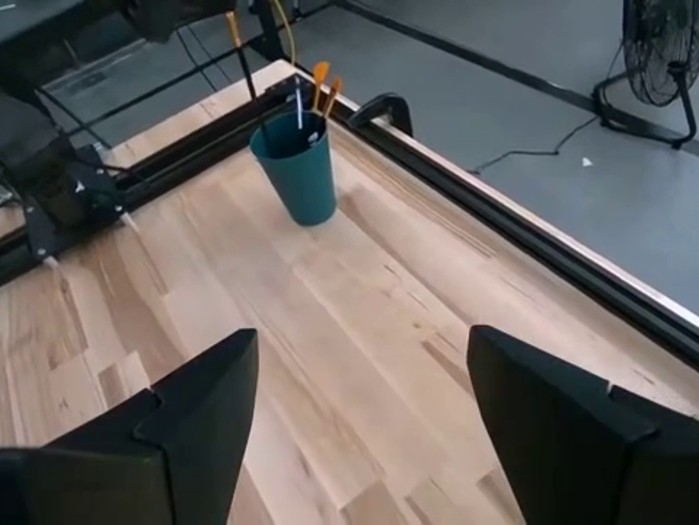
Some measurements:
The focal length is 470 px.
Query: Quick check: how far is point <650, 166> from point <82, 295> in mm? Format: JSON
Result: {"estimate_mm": 1800}
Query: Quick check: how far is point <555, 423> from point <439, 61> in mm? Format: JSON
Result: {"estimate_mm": 2553}
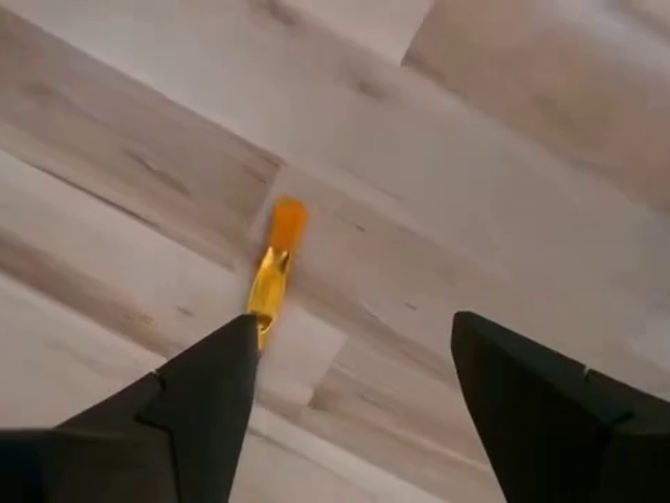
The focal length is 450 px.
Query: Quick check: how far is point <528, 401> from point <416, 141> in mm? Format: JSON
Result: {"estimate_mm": 97}
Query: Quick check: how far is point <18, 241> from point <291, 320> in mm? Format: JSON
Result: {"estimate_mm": 107}
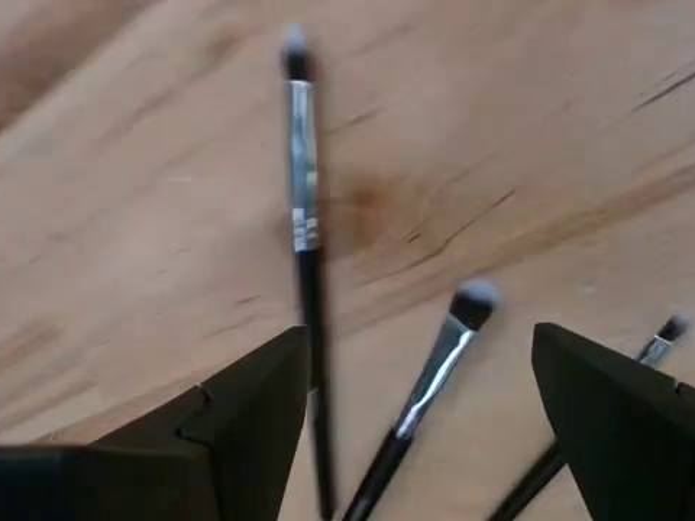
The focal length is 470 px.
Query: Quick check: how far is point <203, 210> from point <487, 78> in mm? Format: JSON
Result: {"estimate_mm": 83}
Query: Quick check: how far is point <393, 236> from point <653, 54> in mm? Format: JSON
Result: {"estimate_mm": 70}
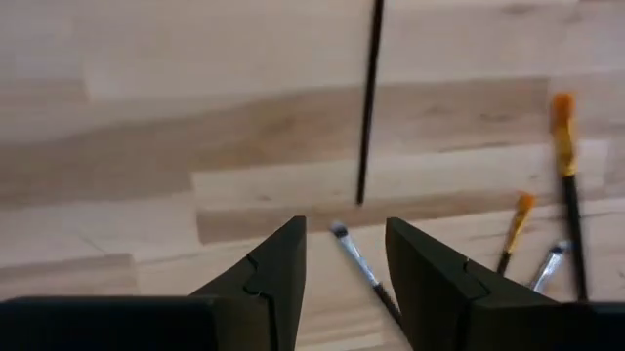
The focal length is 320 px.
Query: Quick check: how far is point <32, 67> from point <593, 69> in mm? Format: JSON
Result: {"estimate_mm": 340}
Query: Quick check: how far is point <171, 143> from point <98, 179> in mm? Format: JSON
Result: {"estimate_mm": 46}
